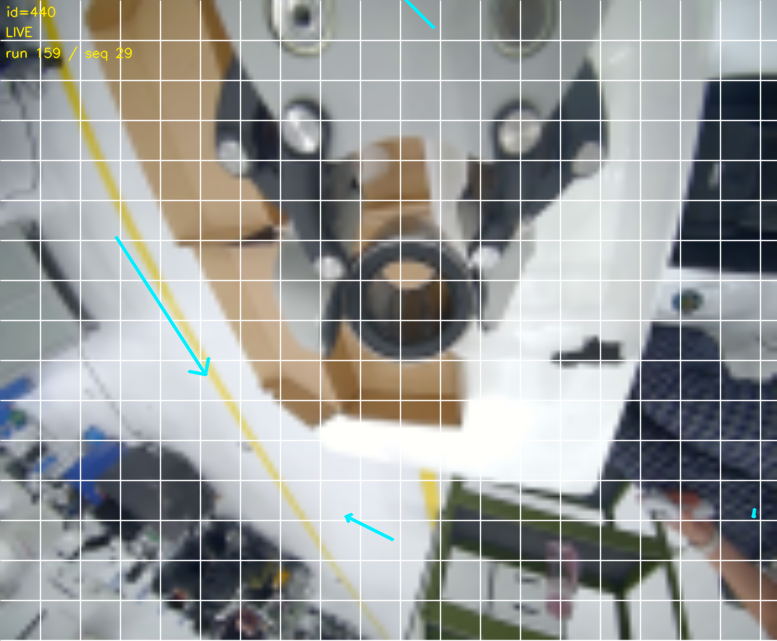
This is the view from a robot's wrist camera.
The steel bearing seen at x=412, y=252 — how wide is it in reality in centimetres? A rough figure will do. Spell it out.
Five centimetres
